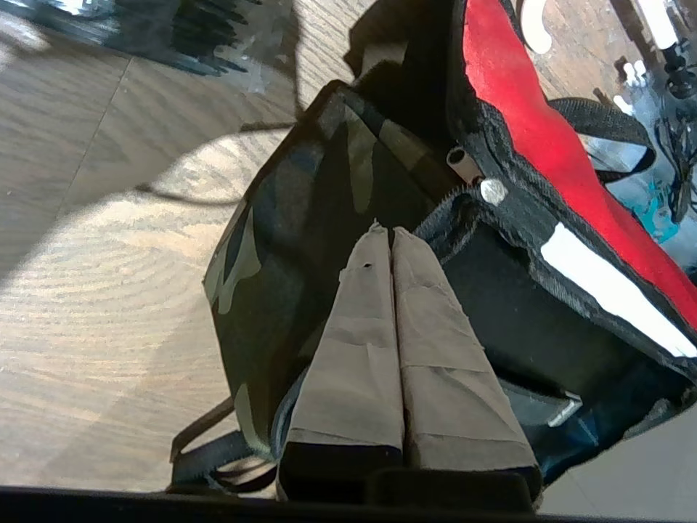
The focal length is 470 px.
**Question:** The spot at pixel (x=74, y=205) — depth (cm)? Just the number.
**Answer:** 29.8

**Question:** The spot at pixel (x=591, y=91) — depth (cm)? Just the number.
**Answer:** 37.4

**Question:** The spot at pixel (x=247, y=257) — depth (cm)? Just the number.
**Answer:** 29.9

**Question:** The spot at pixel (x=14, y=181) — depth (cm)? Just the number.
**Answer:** 27.8

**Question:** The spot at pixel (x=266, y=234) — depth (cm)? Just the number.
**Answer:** 28.7

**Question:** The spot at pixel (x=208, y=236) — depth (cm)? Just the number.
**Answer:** 34.4

